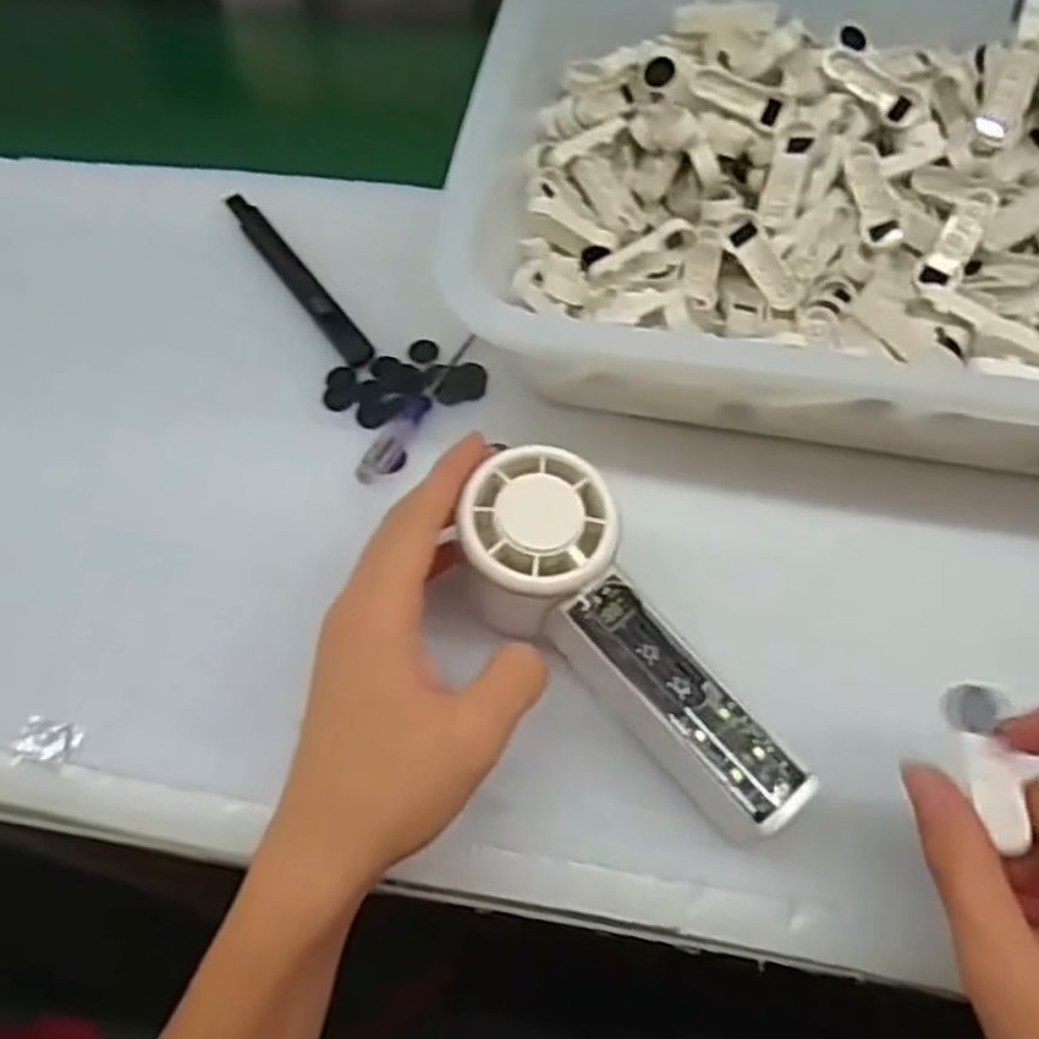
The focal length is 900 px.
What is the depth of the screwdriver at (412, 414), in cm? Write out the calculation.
Edges: (468, 336), (369, 483)
Physical size across the line of sight ≈ 8.1 cm
Apparent size = √((468 - 369)² + (483 - 336)²) = 177 px
Depth = focal length · physical size / apparent size = 900 · 8.1 / 177 = 41.2 cm
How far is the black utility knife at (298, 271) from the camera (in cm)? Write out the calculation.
Edges: (228, 197), (367, 364)
Physical size across the line of sight ≈ 11.0 cm
Apparent size = √((367 - 228)² + (364 - 197)²) = 217 px
Depth = focal length · physical size / apparent size = 900 · 11.0 / 217 = 45.6 cm
